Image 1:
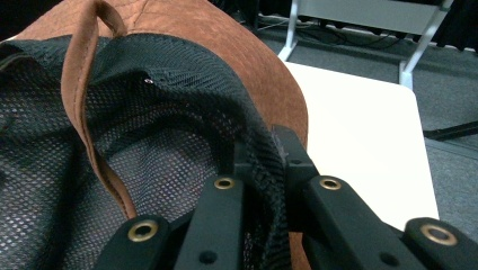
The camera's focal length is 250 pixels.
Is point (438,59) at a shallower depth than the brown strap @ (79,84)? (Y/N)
N.

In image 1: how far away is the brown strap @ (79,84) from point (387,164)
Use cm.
33 cm.

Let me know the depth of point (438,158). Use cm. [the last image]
109 cm.

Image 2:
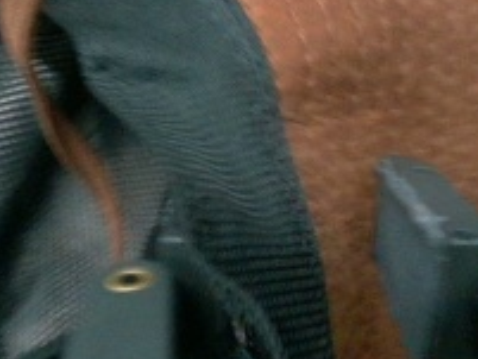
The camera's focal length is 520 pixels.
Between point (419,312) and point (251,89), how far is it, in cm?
5 cm.

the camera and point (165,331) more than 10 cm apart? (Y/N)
N.

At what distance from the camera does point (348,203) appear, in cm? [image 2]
9 cm.

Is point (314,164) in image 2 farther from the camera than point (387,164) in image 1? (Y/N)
N.

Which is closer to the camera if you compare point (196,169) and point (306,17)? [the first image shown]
Point (196,169).

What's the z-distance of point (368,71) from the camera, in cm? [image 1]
155 cm.

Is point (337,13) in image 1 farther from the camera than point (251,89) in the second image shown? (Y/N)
Y.

